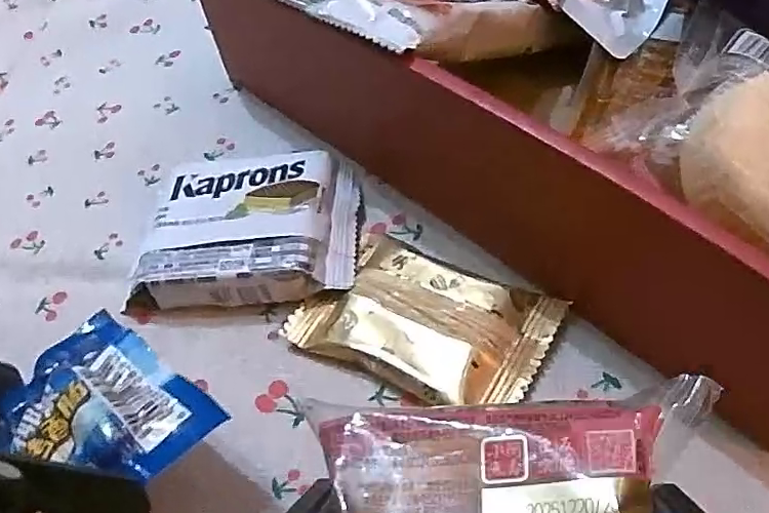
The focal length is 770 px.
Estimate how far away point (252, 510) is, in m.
0.21
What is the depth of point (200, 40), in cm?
34.6
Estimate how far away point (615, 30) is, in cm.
27.7
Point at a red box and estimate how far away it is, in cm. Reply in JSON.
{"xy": [664, 281], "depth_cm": 19.6}
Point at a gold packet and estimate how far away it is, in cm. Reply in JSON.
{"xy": [453, 337], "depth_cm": 23.1}
